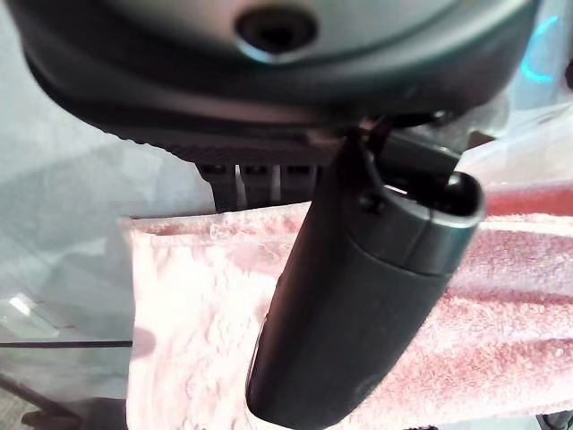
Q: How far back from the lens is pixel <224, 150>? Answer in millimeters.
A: Roughly 76mm.
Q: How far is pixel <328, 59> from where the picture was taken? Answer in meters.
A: Roughly 0.045m.
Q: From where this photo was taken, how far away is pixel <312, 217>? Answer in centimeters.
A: Roughly 6.3cm.
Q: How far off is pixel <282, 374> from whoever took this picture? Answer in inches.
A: Roughly 2.9in.
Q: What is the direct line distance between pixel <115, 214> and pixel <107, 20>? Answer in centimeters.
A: Roughly 22.0cm.
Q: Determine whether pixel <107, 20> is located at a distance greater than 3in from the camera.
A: No.
